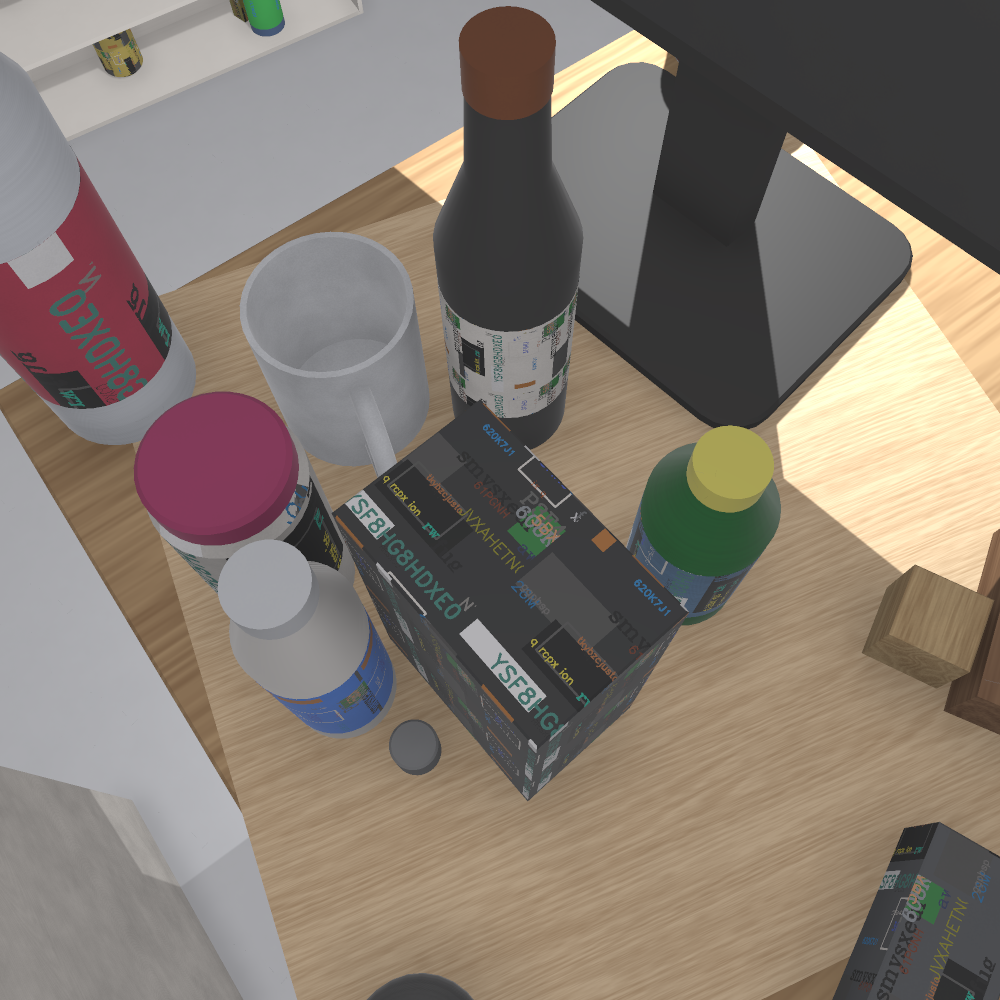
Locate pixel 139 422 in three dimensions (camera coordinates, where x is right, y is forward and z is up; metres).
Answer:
(-0.184, 0.483, 0.040)

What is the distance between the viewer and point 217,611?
46.1 centimetres

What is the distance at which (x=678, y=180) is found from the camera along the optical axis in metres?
0.521

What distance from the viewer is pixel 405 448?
49.4cm

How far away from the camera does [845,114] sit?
39.7cm

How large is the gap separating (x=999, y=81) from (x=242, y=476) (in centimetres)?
30.5

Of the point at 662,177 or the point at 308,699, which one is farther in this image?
the point at 662,177

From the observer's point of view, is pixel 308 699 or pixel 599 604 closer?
pixel 599 604

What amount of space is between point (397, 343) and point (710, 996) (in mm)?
307

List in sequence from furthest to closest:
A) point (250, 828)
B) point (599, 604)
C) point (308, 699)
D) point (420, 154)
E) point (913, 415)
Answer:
point (420, 154) → point (913, 415) → point (250, 828) → point (308, 699) → point (599, 604)

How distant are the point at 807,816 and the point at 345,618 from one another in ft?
0.764

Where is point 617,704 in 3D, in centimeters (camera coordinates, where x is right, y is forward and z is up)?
(4.6, 36.9, -8.0)

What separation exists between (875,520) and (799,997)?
0.223 m

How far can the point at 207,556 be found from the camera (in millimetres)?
345

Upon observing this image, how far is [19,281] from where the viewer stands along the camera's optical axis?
37.1 centimetres

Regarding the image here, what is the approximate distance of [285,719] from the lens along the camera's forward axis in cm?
44.0

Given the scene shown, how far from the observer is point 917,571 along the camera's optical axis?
42.7cm
